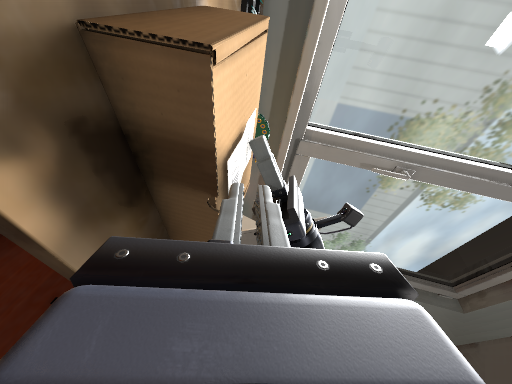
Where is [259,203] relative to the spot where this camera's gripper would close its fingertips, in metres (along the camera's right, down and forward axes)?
(0.008, 0.006, -0.031)

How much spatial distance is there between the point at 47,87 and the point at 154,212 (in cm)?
13.6

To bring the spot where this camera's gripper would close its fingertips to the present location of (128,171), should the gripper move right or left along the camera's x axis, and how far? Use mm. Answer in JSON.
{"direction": "left", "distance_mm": 99}

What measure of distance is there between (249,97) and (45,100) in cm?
15.1

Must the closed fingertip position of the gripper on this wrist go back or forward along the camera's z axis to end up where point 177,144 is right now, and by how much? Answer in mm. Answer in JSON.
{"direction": "back", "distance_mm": 27}

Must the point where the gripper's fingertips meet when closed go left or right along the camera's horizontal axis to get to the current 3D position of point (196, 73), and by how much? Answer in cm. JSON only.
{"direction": "left", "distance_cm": 2.5}

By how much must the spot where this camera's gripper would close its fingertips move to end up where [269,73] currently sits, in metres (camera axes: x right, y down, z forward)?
(0.043, -0.337, 0.380)

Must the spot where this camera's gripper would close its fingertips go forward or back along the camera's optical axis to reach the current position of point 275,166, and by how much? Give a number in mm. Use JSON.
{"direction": "forward", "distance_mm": 95}

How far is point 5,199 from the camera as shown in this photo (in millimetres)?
88

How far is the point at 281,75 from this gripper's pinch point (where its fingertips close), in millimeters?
507

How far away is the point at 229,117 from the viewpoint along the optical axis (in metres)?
0.153

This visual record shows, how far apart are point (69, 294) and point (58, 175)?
3.50 inches

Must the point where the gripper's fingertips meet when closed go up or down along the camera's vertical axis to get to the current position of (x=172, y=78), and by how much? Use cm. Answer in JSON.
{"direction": "up", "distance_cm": 6.3}

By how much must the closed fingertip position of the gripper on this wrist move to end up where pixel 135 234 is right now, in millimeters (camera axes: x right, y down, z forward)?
(-111, 39, 21)

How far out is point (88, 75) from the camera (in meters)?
0.109

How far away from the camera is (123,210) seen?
0.531 feet

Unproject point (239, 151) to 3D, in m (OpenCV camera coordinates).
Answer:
(-0.017, -0.041, 0.195)

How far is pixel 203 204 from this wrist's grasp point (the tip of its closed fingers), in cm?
4.9

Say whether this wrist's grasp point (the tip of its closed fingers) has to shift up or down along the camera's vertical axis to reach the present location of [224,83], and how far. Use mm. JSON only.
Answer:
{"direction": "up", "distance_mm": 73}

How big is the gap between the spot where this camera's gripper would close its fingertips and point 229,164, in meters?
0.033
